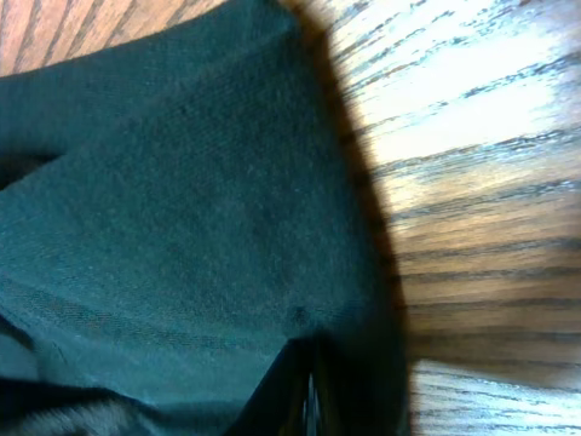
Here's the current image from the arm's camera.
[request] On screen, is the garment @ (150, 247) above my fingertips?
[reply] yes
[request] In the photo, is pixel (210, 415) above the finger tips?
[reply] no
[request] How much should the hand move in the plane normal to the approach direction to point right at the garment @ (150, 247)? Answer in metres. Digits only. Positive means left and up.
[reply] +0.042, +0.020
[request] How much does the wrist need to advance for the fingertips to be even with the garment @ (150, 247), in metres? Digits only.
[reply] 0.019
